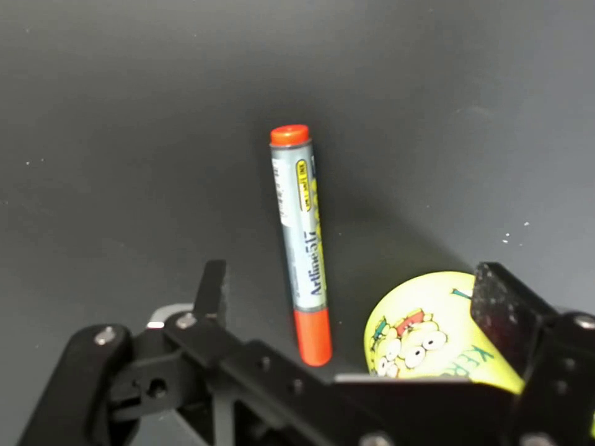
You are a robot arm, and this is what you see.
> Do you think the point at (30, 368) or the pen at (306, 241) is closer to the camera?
The pen at (306, 241)
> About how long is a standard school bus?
A full-size school bus is usually about 11 to 14 metres long.
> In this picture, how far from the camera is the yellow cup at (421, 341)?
Approx. 0.206 m
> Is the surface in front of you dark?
Yes, the surface is dark.
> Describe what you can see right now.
A marker with red ends lies on a dark surface between black gripper fingers, next to a yellow object with cartoon faces on it.
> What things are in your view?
A marker, a yellow cup-like object with cartoon faces, and black gripper fingers.
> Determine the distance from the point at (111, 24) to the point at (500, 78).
Approx. 0.176 m
